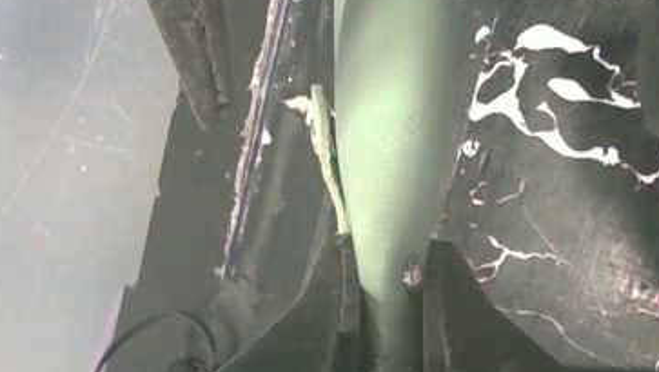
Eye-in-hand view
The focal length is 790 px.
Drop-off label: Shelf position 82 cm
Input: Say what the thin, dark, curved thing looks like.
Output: It looks like a thin black cable or strap bent into an arch.
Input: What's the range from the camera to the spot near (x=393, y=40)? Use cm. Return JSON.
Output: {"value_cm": 12.5}
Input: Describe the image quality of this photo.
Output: Slightly blurry, with bright glare patches
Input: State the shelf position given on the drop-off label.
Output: 82 cm
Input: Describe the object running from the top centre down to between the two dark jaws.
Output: A smooth, pale green object
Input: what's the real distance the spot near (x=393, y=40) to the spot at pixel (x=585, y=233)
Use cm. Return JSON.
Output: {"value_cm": 15.8}
